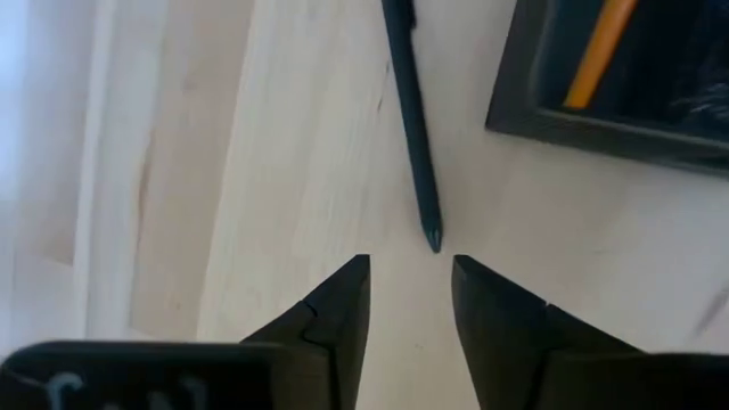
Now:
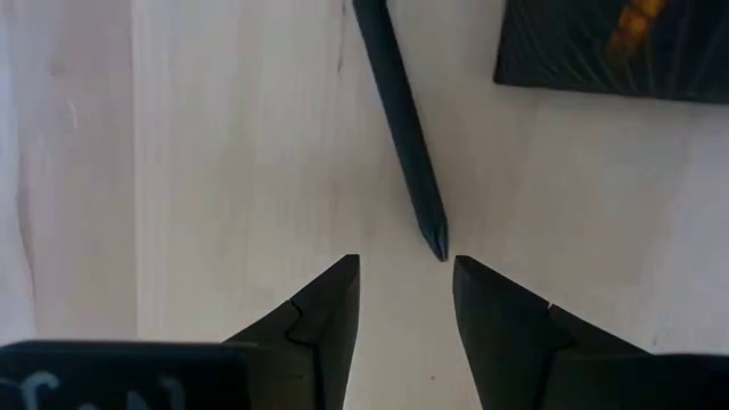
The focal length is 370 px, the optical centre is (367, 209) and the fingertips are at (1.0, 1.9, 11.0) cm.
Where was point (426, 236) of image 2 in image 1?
[427, 232]
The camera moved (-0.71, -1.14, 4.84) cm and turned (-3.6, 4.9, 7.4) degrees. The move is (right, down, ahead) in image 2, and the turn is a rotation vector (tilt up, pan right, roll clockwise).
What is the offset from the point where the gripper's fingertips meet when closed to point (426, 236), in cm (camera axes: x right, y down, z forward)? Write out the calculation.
In image 1: (427, 232)
Lens distortion: small
Corrected for the turn = (427, 232) rotated by (3.6, -4.9, -7.4) degrees = (396, 203)
Parallax in y = 203 − 236 = -33 px
Pixels from centre = 203 − 209 = -6 px
Depth = (focal length × move down − pixels from centre × move ahead) ÷ parallax = (370 × (-1.14) − (-6) × 4.84) ÷ (-33) = (-421.8 − (-29.04)) ÷ (-33) = -392.76 ÷ (-33) = 11.9 cm
Right of the camera = (x − centre x) × depth ÷ focal length = (426 − 367) × 11.9 ÷ 370 = 1.9 cm
Down from the camera = (y − centre y) × depth ÷ focal length = (236 − 209) × 11.9 ÷ 370 = 0.9 cm
From the fingertips = (right, down, depth) − fingertips = (1.9, 0.9, 11.9) − (1.0, 1.9, 11.0) = (0.9, -1.0, 0.9) cm
Would closing now pinch that exact spot? maybe
